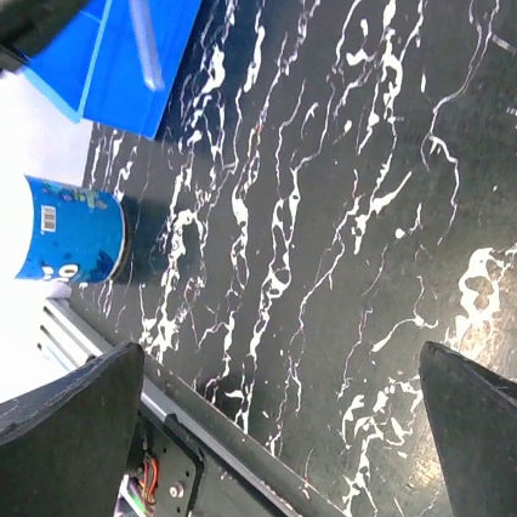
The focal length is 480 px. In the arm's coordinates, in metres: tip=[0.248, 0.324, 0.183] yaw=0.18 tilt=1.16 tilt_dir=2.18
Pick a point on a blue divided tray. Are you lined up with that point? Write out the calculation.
Blue divided tray: at (102, 41)
Going straight down, the gripper lands at: (489, 353)
Gap right in the image ≈ -0.278 m
Gap up in the image ≈ 0.274 m
Image right, in the arm's axes = (cos(yaw), sin(yaw)) = (cos(0.18), sin(0.18)) = (0.984, 0.179)
Image up, in the arm's axes = (-sin(yaw), cos(yaw)) = (-0.179, 0.984)
Move = gap right * image right + gap up * image up = -0.278 * (0.984, 0.179) + 0.274 * (-0.179, 0.984) = (-0.323, 0.220) m
Goal = tip + move = (0.248, 0.324) + (-0.323, 0.220) = (-0.075, 0.544) m
Length of the move = sqrt((-0.323)^2 + 0.220^2) = 0.391 m
Lined up (within 0.02 m)? 0.391 >= 0.02, so no
